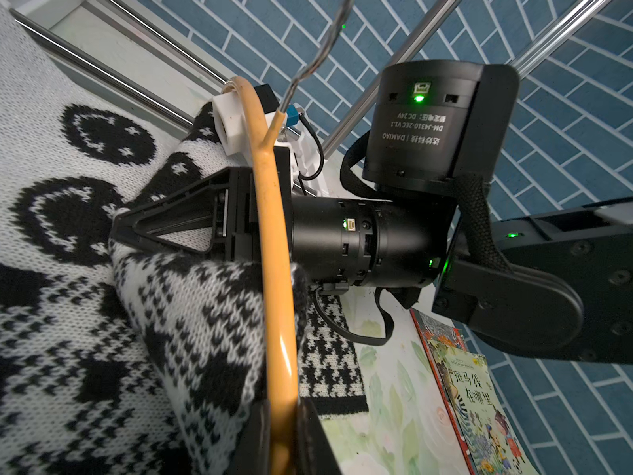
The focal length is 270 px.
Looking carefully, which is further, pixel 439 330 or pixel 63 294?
pixel 439 330

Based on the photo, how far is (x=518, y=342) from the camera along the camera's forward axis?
0.14 meters

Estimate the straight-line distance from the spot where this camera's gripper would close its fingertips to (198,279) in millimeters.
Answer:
55

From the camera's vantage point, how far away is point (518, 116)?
682mm

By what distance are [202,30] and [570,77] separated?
758 mm

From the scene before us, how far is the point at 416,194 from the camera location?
164mm

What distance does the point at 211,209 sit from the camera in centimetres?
15.6

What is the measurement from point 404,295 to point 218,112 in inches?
6.84

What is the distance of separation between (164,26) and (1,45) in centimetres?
35.8

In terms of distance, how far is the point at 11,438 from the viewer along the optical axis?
0.09 meters

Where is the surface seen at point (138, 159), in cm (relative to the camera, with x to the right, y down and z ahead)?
(-13.8, -5.6, 19.2)

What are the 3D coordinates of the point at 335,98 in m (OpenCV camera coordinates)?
(0.040, -0.310, 0.659)

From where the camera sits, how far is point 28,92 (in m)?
0.15

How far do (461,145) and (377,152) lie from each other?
1.56 inches

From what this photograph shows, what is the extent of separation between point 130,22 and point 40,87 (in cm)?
26.4

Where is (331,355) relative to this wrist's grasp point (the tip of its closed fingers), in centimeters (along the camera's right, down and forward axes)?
(2.5, 5.7, 17.3)

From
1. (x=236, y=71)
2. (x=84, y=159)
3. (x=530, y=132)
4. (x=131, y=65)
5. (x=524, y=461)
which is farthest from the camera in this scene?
(x=530, y=132)

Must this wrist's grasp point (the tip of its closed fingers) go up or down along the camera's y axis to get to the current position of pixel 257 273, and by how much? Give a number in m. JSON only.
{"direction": "up", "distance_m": 0.041}

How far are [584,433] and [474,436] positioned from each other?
0.770 ft

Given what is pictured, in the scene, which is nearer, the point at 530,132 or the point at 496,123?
the point at 496,123

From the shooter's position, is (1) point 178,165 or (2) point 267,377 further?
(1) point 178,165

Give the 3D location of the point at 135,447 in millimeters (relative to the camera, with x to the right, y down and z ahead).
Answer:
(-88, 96, 116)

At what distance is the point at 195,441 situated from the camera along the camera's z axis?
0.304 ft

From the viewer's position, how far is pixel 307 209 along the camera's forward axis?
6.07 inches

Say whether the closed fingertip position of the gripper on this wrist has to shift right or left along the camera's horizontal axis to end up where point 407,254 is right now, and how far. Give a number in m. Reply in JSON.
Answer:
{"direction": "right", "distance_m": 0.064}

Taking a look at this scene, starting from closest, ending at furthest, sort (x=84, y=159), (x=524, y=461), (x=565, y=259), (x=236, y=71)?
1. (x=565, y=259)
2. (x=84, y=159)
3. (x=524, y=461)
4. (x=236, y=71)

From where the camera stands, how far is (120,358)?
0.13m
